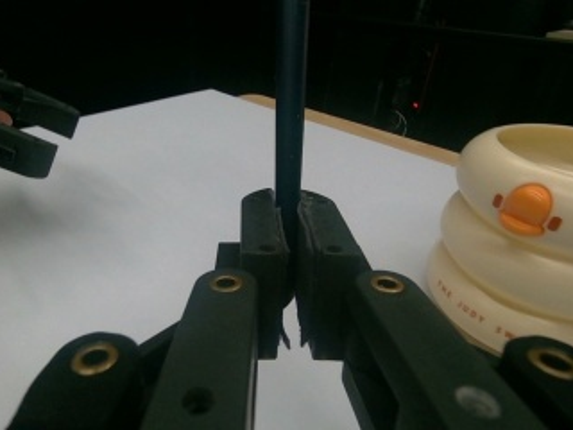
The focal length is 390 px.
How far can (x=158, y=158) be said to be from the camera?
395mm

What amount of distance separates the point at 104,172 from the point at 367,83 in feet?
4.439

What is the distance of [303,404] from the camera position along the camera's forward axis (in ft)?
0.580

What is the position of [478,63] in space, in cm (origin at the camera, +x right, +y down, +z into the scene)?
(75.0, -59.4, 158.5)

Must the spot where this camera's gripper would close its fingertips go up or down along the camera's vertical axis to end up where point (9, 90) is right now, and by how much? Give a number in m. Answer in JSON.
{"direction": "up", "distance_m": 0.092}

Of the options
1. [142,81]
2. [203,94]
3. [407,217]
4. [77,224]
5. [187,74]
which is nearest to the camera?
[77,224]

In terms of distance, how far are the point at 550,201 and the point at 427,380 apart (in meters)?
0.144

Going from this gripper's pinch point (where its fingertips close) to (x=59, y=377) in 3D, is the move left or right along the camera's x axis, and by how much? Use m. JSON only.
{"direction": "left", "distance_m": 0.029}

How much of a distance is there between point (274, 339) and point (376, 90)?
5.325 feet

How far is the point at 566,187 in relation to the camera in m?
0.162

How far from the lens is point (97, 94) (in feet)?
3.859

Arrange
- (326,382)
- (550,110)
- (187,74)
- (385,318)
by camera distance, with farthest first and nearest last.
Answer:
(550,110) → (187,74) → (326,382) → (385,318)

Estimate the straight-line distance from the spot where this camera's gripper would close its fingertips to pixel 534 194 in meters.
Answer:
0.114

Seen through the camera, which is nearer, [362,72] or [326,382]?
[326,382]

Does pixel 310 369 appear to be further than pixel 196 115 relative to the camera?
No

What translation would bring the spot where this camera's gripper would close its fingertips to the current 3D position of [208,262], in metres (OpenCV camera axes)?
(-0.052, 0.025, 0.145)

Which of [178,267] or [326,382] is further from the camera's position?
[178,267]

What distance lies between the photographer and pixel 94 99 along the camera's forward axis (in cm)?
117.2

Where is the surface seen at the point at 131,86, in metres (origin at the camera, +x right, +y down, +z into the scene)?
(-0.517, -0.428, 1.256)

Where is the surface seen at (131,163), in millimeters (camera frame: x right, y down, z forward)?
(-156, -51, 379)

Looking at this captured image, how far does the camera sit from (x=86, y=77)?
113.0 centimetres

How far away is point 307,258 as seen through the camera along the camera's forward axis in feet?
0.281

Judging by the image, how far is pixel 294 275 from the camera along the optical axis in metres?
0.099

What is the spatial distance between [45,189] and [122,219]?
91 millimetres

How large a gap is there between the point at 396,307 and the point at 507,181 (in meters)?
0.138

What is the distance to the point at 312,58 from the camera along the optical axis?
148.8 cm

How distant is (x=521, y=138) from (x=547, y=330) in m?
0.100
